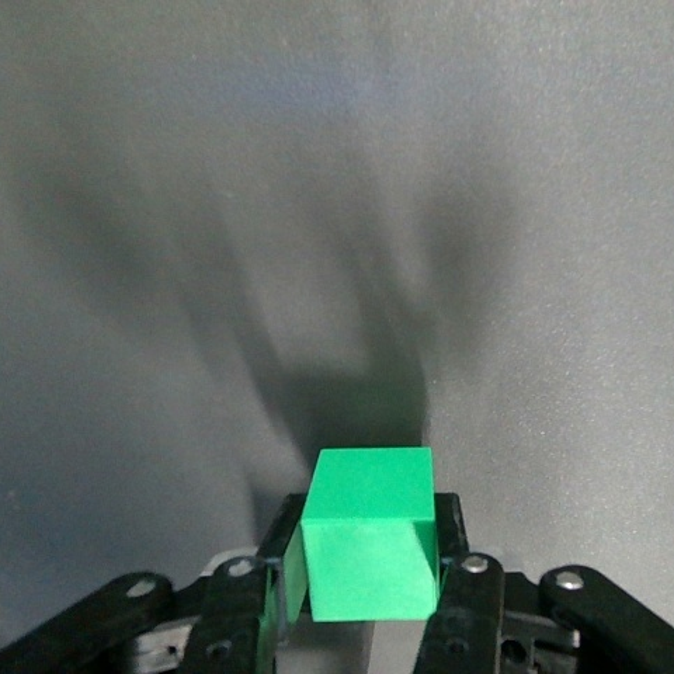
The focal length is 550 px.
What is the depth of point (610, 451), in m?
0.178
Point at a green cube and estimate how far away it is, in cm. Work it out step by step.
Location: (369, 532)
Opposite edges: (367, 450), (372, 619)
Apparent span = √((372 - 367)² + (619 - 450)²) = 169 px
Actual span ≈ 4.7 cm
Distance = focal length × actual span / apparent span = 550 × 4.7 / 169 = 15.3 cm
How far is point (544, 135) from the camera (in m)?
0.142
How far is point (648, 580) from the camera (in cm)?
19.8
